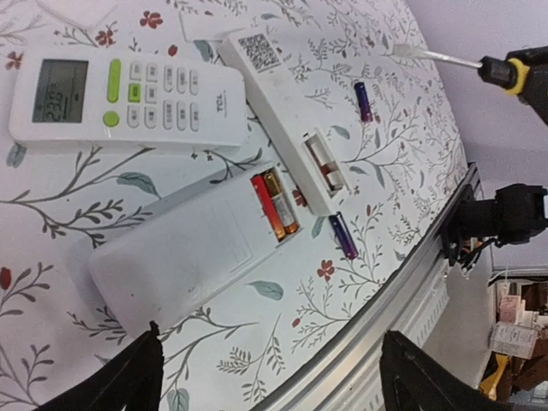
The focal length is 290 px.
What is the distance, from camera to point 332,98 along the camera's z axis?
258 mm

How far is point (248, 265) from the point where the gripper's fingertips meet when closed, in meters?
0.076

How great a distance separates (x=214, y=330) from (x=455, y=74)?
2.082 feet

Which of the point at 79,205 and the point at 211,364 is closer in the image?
the point at 79,205

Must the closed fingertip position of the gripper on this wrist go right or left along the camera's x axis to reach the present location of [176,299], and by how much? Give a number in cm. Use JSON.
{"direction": "left", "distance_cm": 4.9}

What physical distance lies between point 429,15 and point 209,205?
63.0 cm

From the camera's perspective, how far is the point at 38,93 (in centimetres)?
10.7

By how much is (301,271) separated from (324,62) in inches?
7.68

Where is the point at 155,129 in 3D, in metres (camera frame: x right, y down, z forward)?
(-0.062, -0.038, 0.144)

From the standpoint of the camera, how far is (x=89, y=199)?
133 millimetres

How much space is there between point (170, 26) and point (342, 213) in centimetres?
20.0

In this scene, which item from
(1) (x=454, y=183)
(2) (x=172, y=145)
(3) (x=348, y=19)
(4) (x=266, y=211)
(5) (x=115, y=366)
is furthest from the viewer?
(1) (x=454, y=183)

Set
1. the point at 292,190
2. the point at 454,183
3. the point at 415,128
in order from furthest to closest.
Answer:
the point at 454,183
the point at 415,128
the point at 292,190

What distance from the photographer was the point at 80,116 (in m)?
0.120

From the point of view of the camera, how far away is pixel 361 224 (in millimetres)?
261

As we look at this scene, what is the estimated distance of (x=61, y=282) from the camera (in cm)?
11.9

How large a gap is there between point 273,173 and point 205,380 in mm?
142

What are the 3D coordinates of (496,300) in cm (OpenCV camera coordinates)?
(63.2, 28.0, 62.4)

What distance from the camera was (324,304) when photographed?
0.222 m

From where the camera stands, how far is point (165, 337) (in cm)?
14.8

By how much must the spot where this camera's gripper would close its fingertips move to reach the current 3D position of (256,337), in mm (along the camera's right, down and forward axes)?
(-11, 40, 89)

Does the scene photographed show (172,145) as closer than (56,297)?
No

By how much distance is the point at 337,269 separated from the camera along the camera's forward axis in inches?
9.26

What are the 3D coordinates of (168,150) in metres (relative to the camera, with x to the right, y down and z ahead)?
(-0.061, -0.030, 0.163)

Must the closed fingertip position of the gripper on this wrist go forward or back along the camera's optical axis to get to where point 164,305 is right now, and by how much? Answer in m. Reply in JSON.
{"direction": "forward", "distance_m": 0.040}

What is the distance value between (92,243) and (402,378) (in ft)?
0.492

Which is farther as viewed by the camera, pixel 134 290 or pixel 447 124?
pixel 447 124
